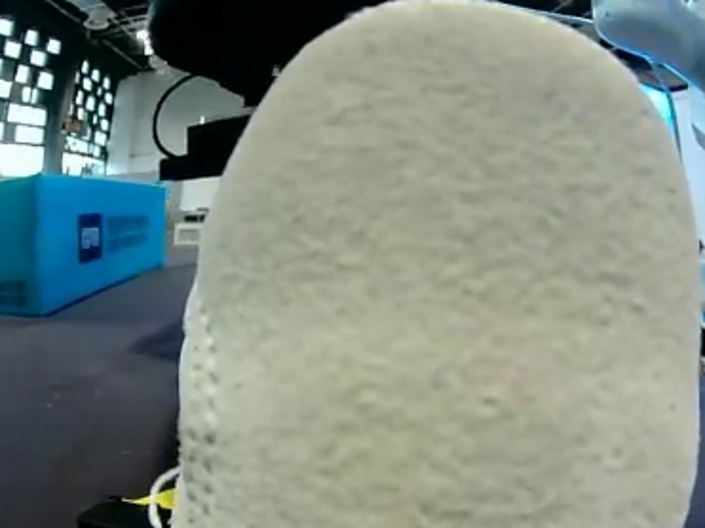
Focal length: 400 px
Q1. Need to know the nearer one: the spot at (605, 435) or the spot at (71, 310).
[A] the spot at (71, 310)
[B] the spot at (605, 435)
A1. B

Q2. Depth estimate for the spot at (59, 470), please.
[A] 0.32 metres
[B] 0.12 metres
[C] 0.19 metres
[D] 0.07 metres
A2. B

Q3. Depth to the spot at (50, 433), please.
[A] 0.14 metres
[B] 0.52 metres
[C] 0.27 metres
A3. A

